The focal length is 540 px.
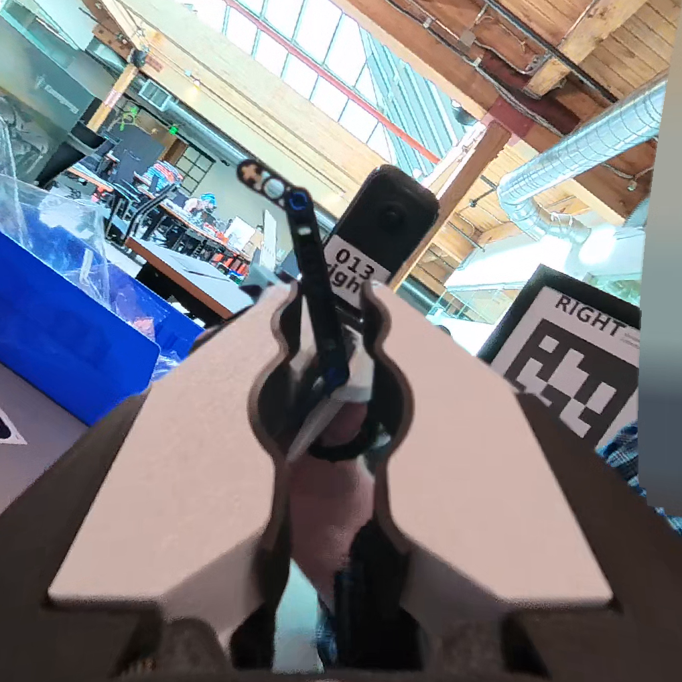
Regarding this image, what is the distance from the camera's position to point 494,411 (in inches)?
3.57

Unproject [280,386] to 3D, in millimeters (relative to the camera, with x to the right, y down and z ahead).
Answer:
(-12, 9, 103)

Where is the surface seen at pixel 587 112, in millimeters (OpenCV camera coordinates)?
(1875, -1729, 4137)

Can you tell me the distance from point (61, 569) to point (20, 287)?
490 millimetres

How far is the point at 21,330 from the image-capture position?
485 millimetres

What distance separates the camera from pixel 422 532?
0.230 ft

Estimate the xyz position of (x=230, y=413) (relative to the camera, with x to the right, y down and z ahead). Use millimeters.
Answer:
(-18, 12, 90)

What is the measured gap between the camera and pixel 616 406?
0.690m

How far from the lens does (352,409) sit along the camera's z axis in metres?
0.246

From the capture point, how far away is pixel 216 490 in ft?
0.249

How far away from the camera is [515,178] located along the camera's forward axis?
14.118ft

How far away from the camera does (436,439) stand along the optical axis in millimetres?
85

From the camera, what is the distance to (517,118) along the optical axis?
4.172 m

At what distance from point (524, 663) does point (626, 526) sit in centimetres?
2.3
